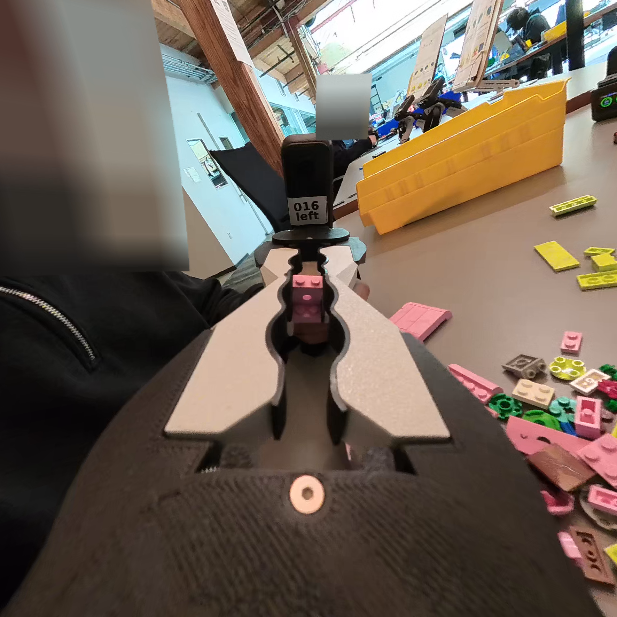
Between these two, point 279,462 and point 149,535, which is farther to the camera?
point 279,462

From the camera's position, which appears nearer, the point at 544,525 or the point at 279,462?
the point at 544,525

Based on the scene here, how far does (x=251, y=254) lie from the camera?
15.692ft

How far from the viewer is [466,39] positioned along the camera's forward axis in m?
1.097

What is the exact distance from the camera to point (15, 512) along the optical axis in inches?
6.61

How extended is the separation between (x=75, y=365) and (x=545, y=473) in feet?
1.028

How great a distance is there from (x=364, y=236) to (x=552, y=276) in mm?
339

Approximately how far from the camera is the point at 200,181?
4234 millimetres

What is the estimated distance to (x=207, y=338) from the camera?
0.092 metres

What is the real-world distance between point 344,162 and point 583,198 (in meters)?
1.880

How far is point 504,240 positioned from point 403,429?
0.326m

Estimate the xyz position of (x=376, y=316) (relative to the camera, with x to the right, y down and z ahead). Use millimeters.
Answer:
(25, 3, 101)

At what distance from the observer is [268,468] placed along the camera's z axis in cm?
21.3

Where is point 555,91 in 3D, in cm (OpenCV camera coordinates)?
(33.1, -29.2, 36.6)

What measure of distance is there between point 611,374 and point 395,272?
0.233m

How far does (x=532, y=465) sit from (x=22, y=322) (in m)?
0.334

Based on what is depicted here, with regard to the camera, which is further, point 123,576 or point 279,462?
point 279,462

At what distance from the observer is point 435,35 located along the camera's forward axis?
1.833m

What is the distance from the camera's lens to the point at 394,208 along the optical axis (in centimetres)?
46.3

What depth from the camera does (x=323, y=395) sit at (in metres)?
0.247

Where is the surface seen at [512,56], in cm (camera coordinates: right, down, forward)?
(241.7, -298.9, 322.9)
